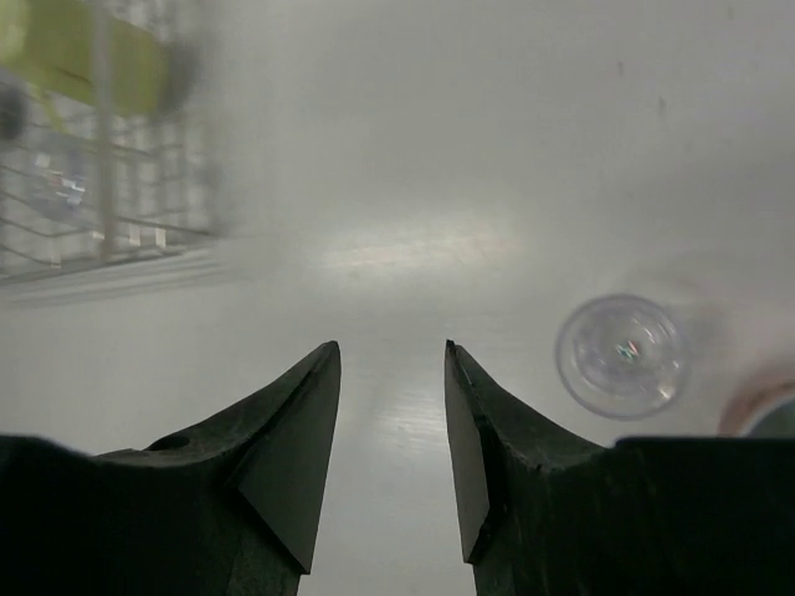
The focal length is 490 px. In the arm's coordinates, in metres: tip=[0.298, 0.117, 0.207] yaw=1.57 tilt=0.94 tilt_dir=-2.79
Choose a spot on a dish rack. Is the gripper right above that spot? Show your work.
Dish rack: pixel (106, 189)
Spot straight below the gripper: (531, 319)
Gap right in the picture ≈ -0.292 m
Gap up in the picture ≈ 0.096 m
Picture right, in the arm's axes = (cos(yaw), sin(yaw)) = (cos(1.57), sin(1.57)) = (0.001, 1.000)
Picture up, in the arm's axes = (-sin(yaw), cos(yaw)) = (-1.000, 0.001)
Move = gap right × picture right + gap up × picture up = -0.292 × (0.001, 1.000) + 0.096 × (-1.000, 0.001) = (-0.096, -0.292) m
New position = tip + move = (0.298, 0.117) + (-0.096, -0.292) = (0.202, -0.175) m
Length of the move = √((-0.096)² + (-0.292)²) = 0.307 m
Lined up (within 0.02 m)? 0.307 ≥ 0.02, so no
